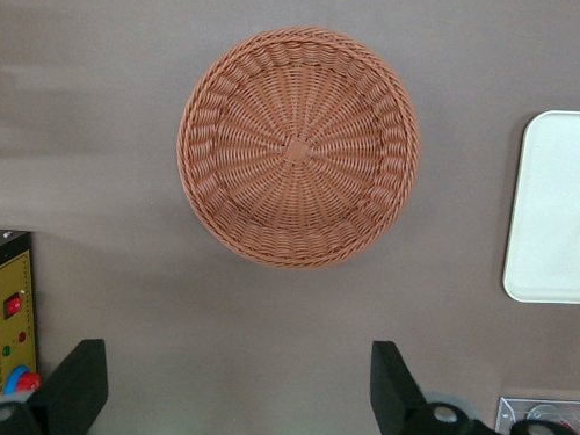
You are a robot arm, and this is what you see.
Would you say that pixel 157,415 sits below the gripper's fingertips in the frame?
Yes.

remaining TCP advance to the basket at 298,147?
Approximately 0.437 meters.

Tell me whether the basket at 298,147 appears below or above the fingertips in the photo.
The basket at 298,147 appears above the fingertips in the photo.

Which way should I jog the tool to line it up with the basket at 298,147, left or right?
Easy: right.

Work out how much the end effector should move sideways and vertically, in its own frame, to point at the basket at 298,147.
Move the gripper 0.044 meters to the right and 0.053 meters up.

